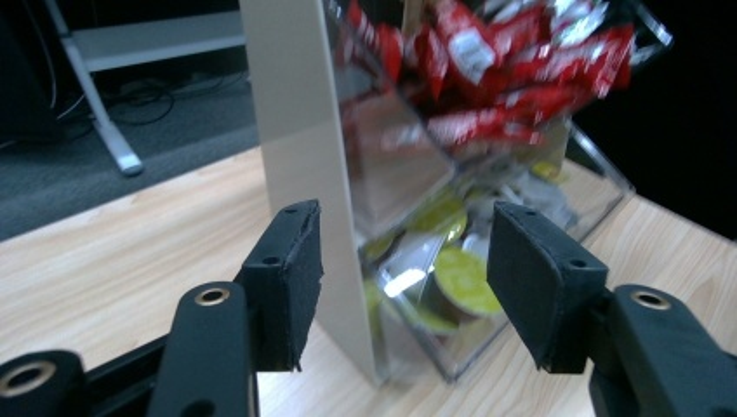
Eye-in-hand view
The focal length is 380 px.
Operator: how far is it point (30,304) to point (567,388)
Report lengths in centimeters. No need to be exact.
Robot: About 43cm.
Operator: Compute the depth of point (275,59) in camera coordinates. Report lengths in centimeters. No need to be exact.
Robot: Roughly 18cm from the viewpoint.
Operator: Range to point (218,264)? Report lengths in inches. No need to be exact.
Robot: Roughly 14in from the viewpoint.
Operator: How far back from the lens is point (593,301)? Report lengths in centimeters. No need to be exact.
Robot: Somewhere near 7cm.
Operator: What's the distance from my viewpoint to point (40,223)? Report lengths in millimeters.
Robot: Close to 1184mm.
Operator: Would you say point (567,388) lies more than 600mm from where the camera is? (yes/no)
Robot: No
